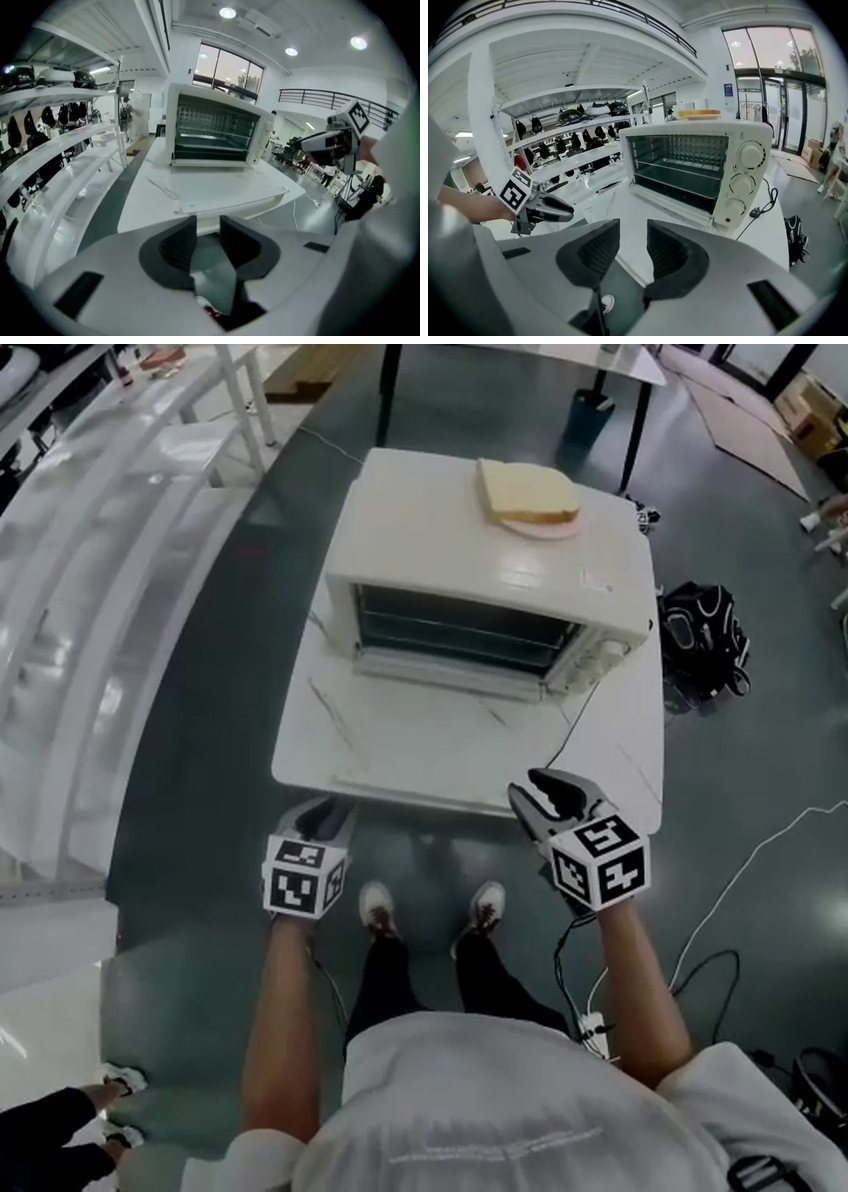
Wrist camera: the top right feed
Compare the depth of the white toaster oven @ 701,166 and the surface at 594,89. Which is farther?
surface at 594,89
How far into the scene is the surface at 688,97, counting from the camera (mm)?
3493
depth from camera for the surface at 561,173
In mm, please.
993
